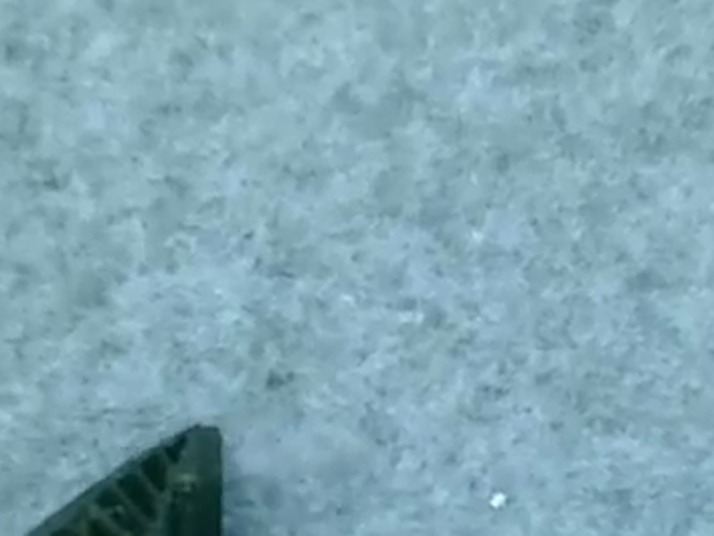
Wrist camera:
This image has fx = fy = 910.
The camera sees point <90, 514> at a depth of 100 mm.
Relative to the camera, point <458, 51> sits at a depth of 122 mm.
In camera coordinates, point <417, 282> has a depth of 121 mm.
Point <423, 330> and point <90, 514> sit about 48 mm from each other.
The distance from the camera to point <593, 156> is 124 mm.
